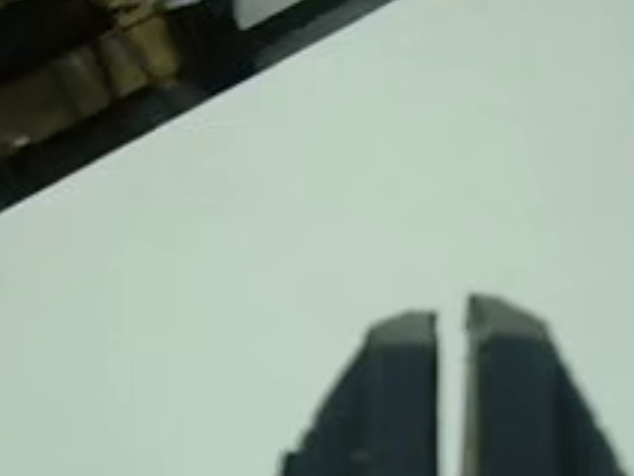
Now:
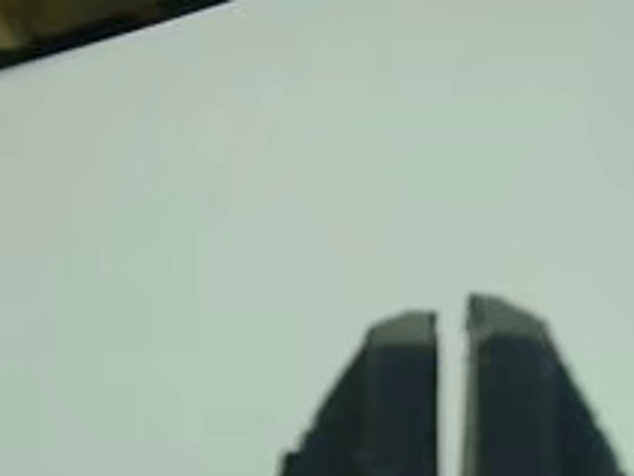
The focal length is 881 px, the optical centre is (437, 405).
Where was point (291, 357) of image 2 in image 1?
out of view
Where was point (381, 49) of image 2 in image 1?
[82, 264]
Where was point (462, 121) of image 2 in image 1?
[171, 314]
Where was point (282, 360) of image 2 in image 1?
out of view
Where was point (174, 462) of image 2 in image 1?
out of view
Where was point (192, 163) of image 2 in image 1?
out of view
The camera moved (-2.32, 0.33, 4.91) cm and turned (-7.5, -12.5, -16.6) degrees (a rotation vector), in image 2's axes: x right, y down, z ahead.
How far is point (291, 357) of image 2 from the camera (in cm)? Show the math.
Same point in image 1: out of view, so can't triangulate
Estimated depth: about 33.0 cm
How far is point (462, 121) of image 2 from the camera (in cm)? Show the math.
Same point in image 1: (171, 314)
Lens distortion: small
Corrected for the turn = (171, 314) rotated by (7.5, 12.5, 16.6) degrees = (417, 157)
Parallax in x = 417 - 462 = -45 px
Pixels from centre = 417 - 437 = -20 px
Depth = (focal length * move right - pixels from centre * move ahead) / parallax = (881 * (-2.32) - (-20) * 4.91) / (-45) = (-2043.92 - (-98.2)) / (-45) = -1945.72 / (-45) = 43.2 cm
